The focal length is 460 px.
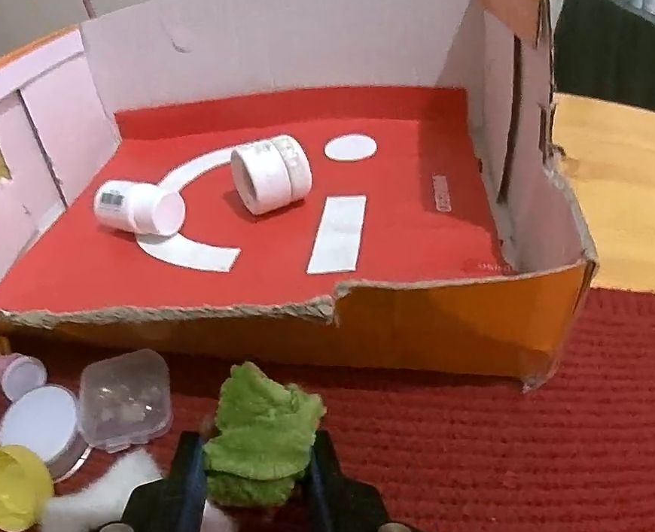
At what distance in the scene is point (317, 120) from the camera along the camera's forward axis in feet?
1.020

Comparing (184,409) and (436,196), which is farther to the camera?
(436,196)

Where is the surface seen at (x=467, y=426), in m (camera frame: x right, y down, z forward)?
(0.048, 0.051, 0.142)

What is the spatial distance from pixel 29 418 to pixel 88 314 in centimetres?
5.7

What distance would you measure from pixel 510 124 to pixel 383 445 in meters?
0.163

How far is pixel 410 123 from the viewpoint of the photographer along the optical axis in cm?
30.0

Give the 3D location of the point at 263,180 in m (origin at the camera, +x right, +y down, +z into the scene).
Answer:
(-0.031, -0.043, 0.228)

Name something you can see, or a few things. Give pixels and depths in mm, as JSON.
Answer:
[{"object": "green plush toy", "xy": [263, 442], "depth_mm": 102}]

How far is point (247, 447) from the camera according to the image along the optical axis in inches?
4.00

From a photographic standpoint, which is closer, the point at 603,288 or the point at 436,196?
the point at 603,288

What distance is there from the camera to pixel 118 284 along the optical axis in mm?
202

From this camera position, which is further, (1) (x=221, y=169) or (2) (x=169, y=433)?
(1) (x=221, y=169)

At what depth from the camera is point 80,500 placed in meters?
0.115

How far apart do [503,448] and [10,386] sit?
185 millimetres

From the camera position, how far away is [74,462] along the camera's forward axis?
0.135 m

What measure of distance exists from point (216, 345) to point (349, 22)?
0.224 m

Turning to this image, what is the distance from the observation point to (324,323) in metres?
0.129

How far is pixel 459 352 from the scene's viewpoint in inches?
5.52
